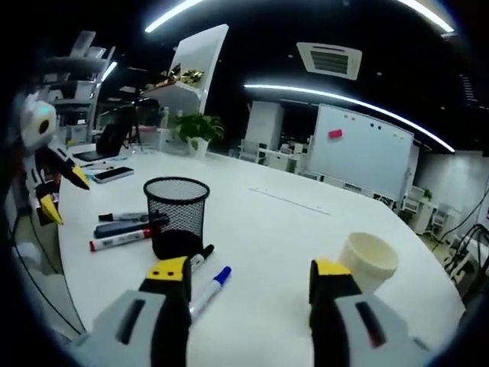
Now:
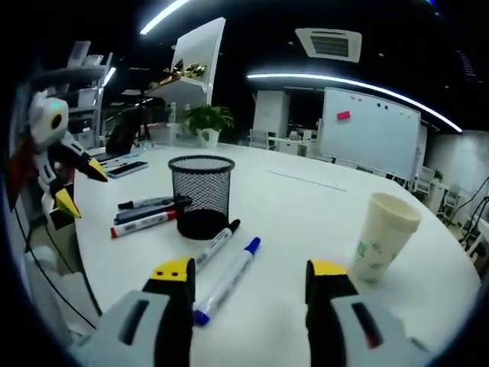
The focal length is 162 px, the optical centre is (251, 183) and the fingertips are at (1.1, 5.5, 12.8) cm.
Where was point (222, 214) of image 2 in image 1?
[197, 236]
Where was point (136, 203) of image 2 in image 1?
[115, 216]
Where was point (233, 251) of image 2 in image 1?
[203, 278]
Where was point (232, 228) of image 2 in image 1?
[205, 254]
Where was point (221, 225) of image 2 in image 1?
[195, 249]
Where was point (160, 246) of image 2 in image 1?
[136, 264]
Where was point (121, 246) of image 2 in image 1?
[99, 260]
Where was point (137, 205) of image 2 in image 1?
[116, 218]
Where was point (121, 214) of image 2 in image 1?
[100, 226]
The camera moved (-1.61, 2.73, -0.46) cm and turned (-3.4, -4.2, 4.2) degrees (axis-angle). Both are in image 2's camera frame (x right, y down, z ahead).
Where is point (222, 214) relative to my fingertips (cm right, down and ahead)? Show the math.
In image 1: (197, 236)
Lens distortion: too large to triangulate
Estimated depth ≈ 20.4 cm
Right of the camera = (x − centre x) × depth / focal length = (222 − 251) × 20.4 / 162 = -3.7 cm
Down from the camera = (y − centre y) × depth / focal length = (214 − 183) × 20.4 / 162 = 3.9 cm
From the fingertips = (right, down, depth) − fingertips = (-3.7, 3.9, 20.4) − (1.1, 5.5, 12.8) = (-4.8, -1.6, 7.6) cm
Between the fingers? no
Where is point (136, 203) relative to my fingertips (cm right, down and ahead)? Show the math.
In image 1: (115, 216)
Lens distortion: too large to triangulate
Estimated depth ≈ 23.7 cm
Right of the camera ≈ -21.0 cm
Down from the camera ≈ 3.7 cm
From the fingertips = (right, down, depth) − fingertips = (-21.0, 3.7, 23.7) − (1.1, 5.5, 12.8) = (-22.1, -1.8, 10.9) cm
Between the fingers? no
